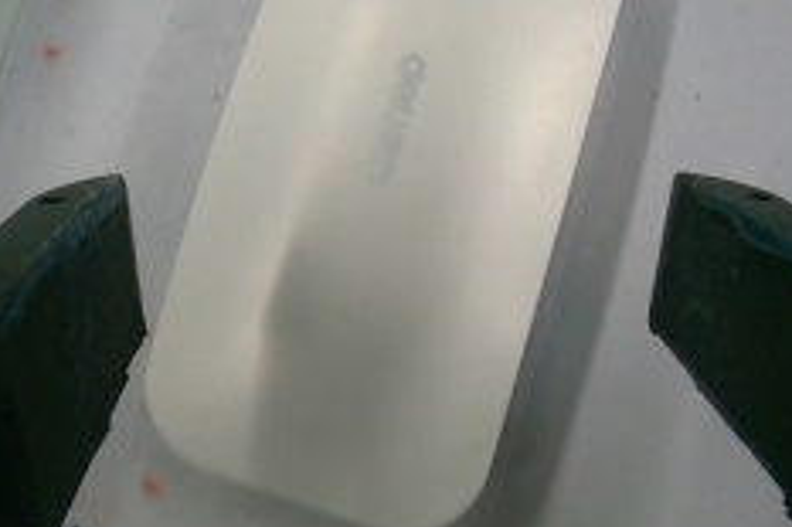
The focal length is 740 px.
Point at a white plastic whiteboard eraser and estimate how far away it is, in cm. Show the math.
Location: (348, 314)
Opposite edges: (226, 117), (560, 211)
Size in pixels = √((560 - 226)² + (211 - 117)²) = 347 px
True size ≈ 5.9 cm
Distance = focal length · true size / size in pixels = 740 · 5.9 / 347 = 12.6 cm
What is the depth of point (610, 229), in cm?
14.4
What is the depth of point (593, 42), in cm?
12.2
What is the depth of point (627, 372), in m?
0.14
